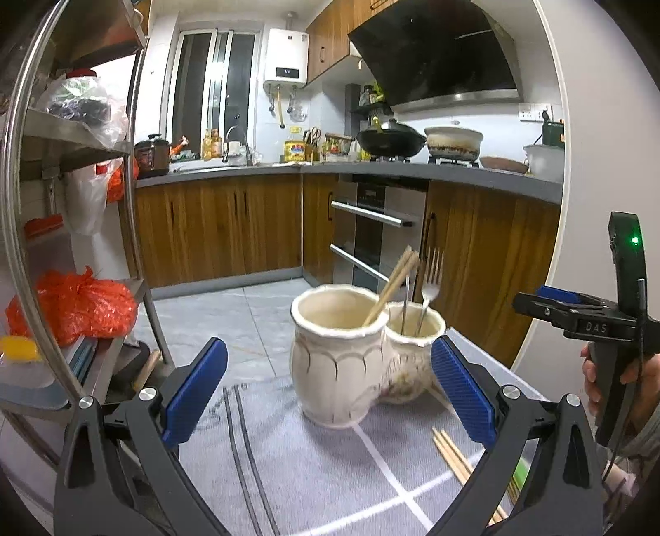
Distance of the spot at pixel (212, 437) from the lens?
Close to 20.2 centimetres.

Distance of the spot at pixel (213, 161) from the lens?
Close to 171.9 centimetres.

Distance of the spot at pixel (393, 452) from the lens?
Close to 19.8 centimetres.

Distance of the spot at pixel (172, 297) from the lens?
Close to 145.6 centimetres.

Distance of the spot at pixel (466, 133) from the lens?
Close to 72.1 centimetres.

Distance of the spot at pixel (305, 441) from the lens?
Close to 21.4 centimetres.

